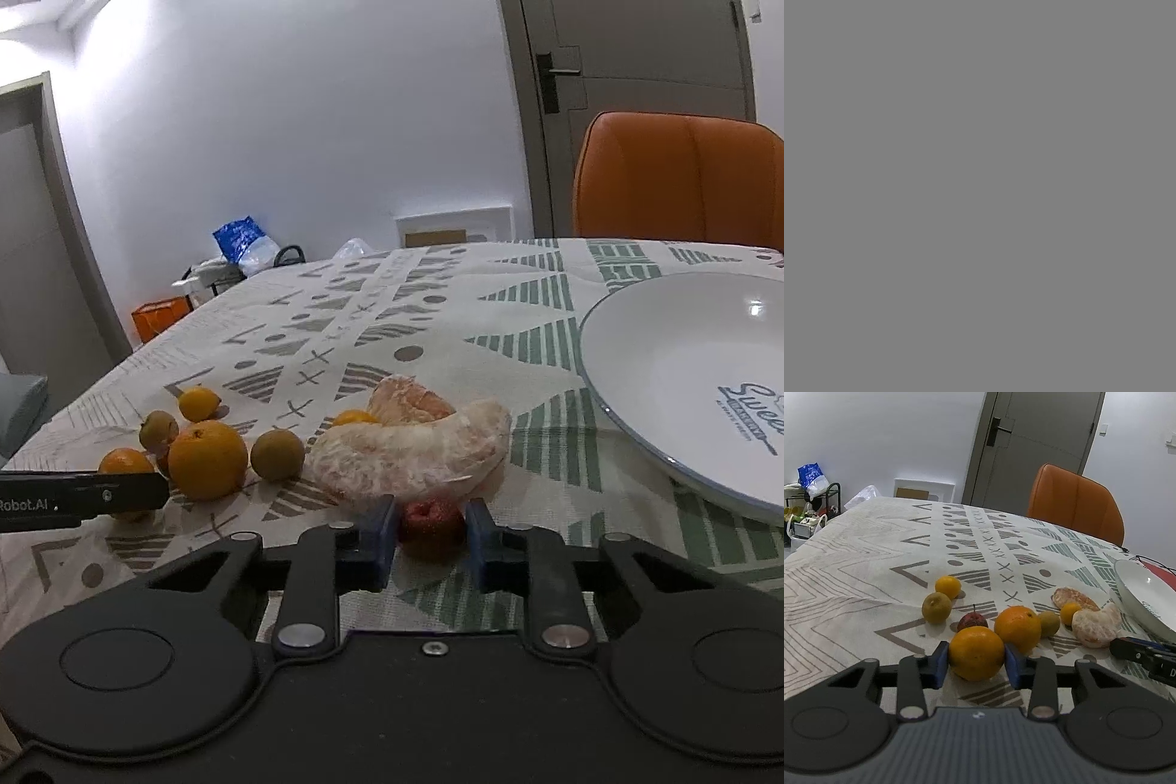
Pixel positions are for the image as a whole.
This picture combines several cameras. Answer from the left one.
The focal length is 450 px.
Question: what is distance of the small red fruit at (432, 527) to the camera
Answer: Approx. 127mm.

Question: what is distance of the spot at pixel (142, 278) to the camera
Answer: Approx. 2369mm.

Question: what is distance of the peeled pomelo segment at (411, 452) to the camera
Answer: Approx. 184mm.

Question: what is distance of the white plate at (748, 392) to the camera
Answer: Approx. 180mm.

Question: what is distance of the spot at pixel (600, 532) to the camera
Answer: Approx. 148mm.

